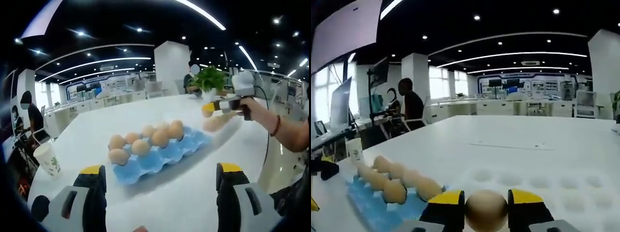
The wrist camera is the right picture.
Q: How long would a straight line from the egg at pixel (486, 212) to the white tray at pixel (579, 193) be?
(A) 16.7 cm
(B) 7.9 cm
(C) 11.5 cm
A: (A)
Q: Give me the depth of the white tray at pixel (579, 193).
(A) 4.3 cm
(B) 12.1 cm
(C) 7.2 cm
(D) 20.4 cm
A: (B)
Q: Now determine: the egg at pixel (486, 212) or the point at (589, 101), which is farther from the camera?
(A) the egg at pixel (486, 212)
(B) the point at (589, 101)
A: (B)
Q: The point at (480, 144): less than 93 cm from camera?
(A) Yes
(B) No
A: (A)
